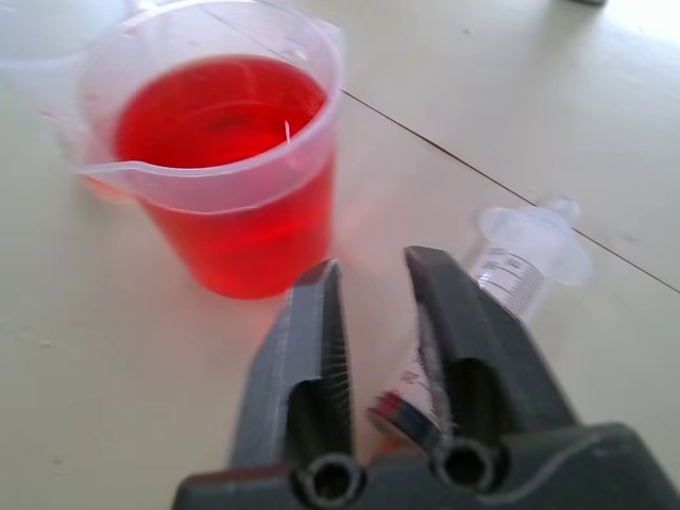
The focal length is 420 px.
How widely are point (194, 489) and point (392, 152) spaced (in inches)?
8.13

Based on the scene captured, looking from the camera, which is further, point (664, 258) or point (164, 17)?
point (664, 258)

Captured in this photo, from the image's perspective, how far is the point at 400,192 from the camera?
22.0 centimetres

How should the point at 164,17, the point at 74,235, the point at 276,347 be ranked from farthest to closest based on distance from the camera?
the point at 74,235
the point at 164,17
the point at 276,347

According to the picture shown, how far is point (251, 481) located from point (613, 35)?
1.307 feet

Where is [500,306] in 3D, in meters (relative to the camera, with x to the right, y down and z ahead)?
(0.029, 0.009, 0.073)

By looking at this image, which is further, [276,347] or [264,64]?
[264,64]

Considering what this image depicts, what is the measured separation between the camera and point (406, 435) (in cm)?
14.0

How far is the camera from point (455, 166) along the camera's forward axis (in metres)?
0.234

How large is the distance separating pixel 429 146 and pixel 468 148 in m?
0.023

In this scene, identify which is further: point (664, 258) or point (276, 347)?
point (664, 258)

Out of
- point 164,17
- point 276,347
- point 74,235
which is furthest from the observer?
point 74,235

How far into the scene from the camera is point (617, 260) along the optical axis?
0.683 feet

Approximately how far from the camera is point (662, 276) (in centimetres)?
20.8

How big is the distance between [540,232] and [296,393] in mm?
185

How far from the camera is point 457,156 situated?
0.781ft

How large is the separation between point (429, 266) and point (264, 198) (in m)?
0.064

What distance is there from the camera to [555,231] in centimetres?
21.2

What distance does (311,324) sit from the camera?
7.3 centimetres

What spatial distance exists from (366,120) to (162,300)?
150 millimetres

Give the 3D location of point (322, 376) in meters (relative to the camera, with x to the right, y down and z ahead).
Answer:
(-0.002, 0.019, 0.065)

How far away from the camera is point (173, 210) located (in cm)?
12.9

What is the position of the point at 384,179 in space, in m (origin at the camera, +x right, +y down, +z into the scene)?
(0.026, -0.040, 0.224)
